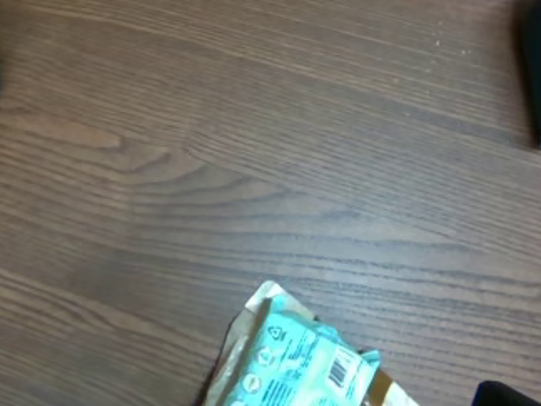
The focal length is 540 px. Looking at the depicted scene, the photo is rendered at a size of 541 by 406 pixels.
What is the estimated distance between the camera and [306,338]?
362 millimetres

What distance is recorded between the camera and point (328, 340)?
1.202 feet

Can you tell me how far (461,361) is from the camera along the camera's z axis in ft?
1.320

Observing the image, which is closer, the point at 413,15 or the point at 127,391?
the point at 127,391

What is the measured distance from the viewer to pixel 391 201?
16.45 inches

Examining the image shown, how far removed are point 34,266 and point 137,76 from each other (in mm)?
166

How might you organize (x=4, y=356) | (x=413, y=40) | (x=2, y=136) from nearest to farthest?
(x=4, y=356) < (x=2, y=136) < (x=413, y=40)

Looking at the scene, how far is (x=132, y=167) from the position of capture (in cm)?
40.2

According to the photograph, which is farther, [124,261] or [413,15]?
[413,15]

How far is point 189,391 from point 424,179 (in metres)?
0.232

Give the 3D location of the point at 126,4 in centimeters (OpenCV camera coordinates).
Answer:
(-11.6, -15.9, 42.5)

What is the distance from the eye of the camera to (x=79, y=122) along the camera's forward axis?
0.404m

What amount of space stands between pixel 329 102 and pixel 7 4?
270mm

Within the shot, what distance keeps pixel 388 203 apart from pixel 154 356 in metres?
0.205

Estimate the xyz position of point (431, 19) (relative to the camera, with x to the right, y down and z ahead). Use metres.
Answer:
(0.123, -0.143, 0.447)

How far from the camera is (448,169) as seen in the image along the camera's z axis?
1.399 feet

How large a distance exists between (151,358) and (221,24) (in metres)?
0.262

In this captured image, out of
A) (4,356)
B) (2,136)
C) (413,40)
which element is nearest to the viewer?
(4,356)

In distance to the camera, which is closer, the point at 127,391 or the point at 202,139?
the point at 127,391

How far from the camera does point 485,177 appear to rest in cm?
42.8

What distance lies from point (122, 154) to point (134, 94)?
0.160 ft

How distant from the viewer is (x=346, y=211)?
413 mm

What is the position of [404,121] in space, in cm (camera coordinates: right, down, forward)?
(9.9, -6.1, 43.0)
